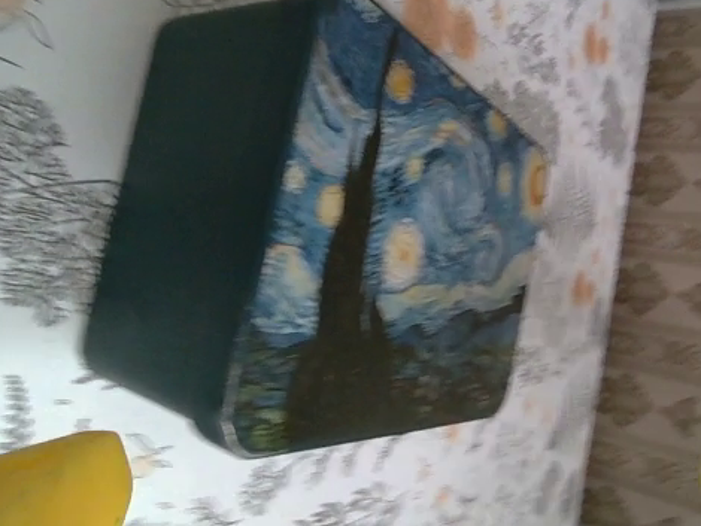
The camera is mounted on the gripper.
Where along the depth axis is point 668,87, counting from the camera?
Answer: Around 71.0 cm
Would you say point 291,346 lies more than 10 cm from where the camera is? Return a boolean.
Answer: True
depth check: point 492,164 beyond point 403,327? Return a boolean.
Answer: True
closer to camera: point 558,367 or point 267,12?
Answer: Point 267,12
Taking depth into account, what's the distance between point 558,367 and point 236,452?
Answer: Around 47.3 cm
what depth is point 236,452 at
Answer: Around 14.8 cm
